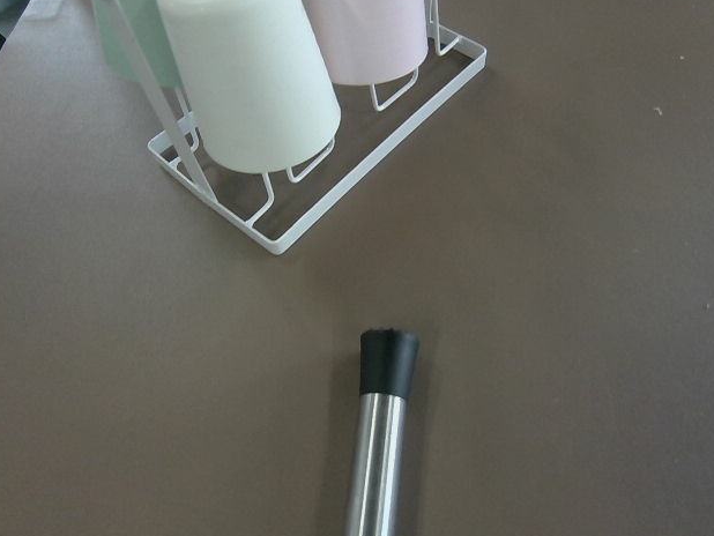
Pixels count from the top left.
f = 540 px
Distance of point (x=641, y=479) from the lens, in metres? 0.263
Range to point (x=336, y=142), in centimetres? 38.4
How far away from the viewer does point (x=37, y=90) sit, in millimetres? 433
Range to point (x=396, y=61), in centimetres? 28.5
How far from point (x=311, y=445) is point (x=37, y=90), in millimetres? 365
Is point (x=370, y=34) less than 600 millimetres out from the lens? Yes.
